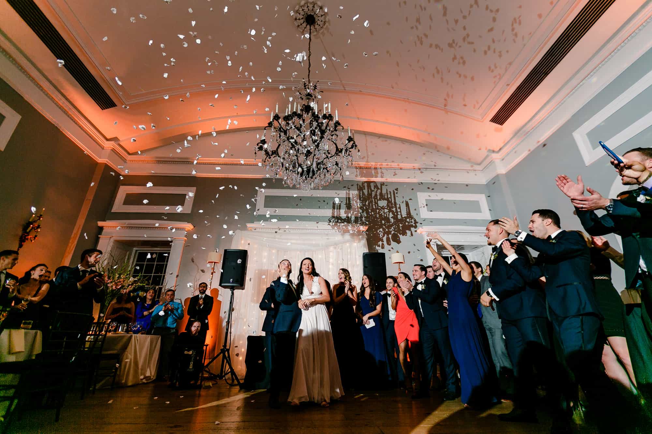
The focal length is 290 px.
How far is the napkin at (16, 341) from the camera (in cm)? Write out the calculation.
Edges: (16, 328), (16, 353)
Real span ~ 18.4 cm
Apparent span = 353 - 328 = 25 px
Distance from the camera = focal length * real span / apparent span = 290 * 18.4 / 25 = 213.4 cm
